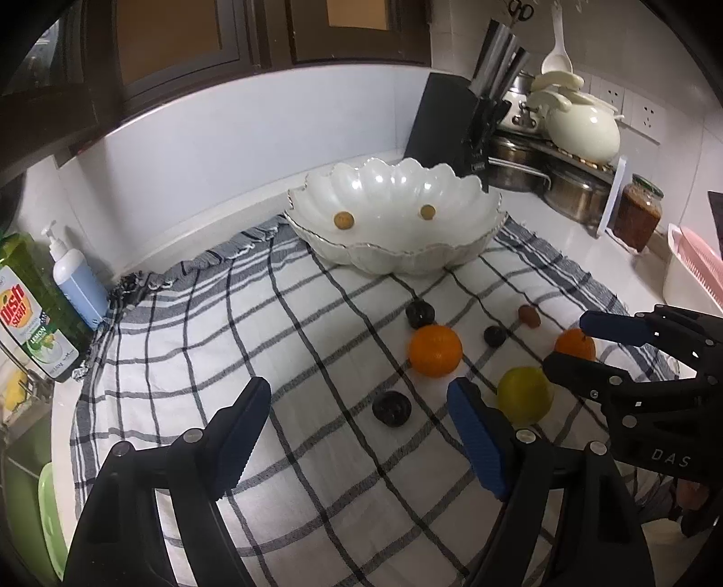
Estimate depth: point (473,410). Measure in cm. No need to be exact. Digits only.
9

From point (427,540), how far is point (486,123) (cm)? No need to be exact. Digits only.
50

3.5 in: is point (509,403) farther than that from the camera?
Yes.

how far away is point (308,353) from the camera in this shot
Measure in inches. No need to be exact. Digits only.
10

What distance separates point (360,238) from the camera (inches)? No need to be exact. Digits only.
14

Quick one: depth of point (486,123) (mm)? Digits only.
327

